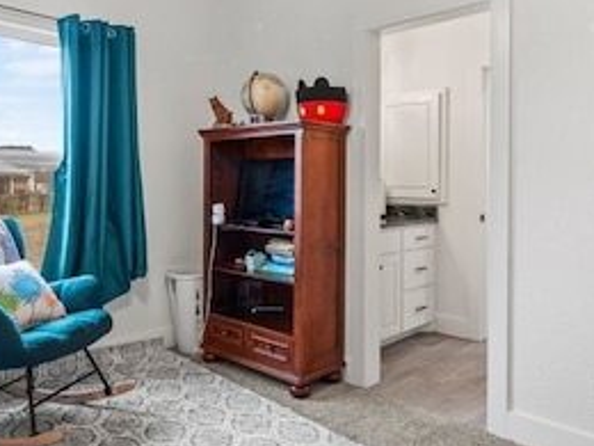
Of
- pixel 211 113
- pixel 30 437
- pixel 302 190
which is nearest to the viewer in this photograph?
pixel 30 437

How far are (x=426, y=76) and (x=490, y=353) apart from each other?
241cm

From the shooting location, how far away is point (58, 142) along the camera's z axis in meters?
3.20

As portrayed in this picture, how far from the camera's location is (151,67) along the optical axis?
345 centimetres

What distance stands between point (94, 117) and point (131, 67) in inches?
16.8

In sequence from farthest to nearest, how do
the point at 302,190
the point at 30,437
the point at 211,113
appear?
the point at 211,113
the point at 302,190
the point at 30,437

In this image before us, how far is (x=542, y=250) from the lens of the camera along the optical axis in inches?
89.7

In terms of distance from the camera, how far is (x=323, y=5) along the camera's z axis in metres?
3.03

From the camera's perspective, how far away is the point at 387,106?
4295 millimetres

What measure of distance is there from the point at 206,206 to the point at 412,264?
4.94 feet

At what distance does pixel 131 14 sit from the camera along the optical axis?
3297 millimetres

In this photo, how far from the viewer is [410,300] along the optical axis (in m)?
3.81

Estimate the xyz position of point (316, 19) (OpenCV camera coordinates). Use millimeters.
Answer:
(114, -1225, 3077)

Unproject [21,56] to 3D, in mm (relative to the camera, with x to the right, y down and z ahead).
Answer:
(-1604, -986, 3022)

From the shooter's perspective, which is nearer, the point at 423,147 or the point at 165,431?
the point at 165,431

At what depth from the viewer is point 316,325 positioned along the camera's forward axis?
9.51 ft

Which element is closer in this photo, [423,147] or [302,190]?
[302,190]

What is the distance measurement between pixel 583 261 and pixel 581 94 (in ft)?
2.18

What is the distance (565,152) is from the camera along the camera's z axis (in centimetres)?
217

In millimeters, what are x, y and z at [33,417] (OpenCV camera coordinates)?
(-1097, 788, 2306)

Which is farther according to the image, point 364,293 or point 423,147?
point 423,147

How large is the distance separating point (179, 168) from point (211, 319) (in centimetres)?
106

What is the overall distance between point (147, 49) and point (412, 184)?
7.19 ft
